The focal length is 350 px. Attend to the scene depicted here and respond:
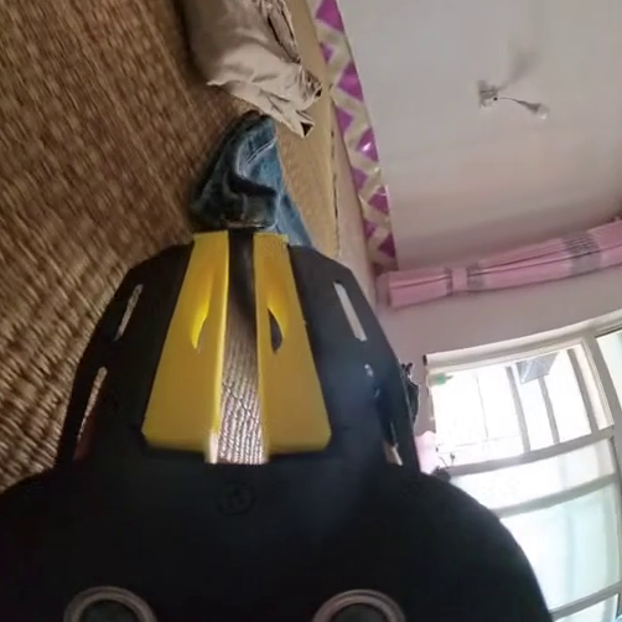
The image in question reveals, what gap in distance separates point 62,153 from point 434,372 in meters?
2.856

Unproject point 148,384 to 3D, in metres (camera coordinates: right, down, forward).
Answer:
(-0.035, 0.017, 0.072)

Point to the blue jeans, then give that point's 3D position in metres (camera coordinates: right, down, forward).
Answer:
(245, 185), at (-0.047, -0.091, 0.242)

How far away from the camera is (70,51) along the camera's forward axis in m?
0.115

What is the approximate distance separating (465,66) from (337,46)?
0.879 meters

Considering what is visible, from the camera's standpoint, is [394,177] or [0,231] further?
[394,177]

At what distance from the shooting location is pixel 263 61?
0.928 feet

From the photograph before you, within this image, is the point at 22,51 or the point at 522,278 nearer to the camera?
the point at 22,51

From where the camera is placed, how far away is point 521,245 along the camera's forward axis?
9.700ft

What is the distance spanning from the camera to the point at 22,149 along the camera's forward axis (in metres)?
0.098

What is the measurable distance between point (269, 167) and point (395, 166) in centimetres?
238.8

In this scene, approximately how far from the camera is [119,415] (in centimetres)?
6.6

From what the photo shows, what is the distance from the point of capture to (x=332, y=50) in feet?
5.878

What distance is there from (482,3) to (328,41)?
105.6cm

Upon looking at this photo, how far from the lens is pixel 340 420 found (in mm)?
74

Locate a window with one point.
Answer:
[564,442]

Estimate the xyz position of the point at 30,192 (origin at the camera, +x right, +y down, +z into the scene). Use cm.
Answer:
(-11.2, -4.3, 10.5)

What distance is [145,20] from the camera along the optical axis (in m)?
0.175

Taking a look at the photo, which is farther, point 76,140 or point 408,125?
point 408,125
